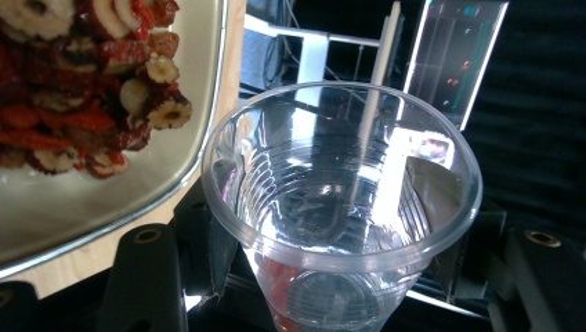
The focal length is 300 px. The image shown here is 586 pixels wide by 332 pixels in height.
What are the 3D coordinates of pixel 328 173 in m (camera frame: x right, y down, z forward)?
(0.019, 0.004, 0.157)

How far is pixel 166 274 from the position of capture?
0.182 feet

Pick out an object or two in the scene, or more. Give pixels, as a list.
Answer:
- clear plastic cup (342, 208)

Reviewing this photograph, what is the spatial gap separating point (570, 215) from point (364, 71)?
5.748 feet

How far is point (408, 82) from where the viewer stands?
171.7 cm

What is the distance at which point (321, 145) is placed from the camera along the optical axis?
0.145 m

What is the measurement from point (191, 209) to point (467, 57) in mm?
1889

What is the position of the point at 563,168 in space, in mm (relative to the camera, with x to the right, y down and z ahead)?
(1798, 16, 1981)

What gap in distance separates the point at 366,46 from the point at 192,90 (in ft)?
6.182

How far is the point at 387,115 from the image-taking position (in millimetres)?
117

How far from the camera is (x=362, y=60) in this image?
6.200 feet

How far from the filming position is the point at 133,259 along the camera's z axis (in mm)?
59

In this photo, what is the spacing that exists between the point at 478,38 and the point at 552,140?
3.172 feet

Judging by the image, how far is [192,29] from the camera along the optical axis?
147mm

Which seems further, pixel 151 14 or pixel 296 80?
pixel 296 80

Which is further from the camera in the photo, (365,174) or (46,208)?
(365,174)

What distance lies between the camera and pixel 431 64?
164.9cm

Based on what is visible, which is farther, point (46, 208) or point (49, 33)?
point (46, 208)
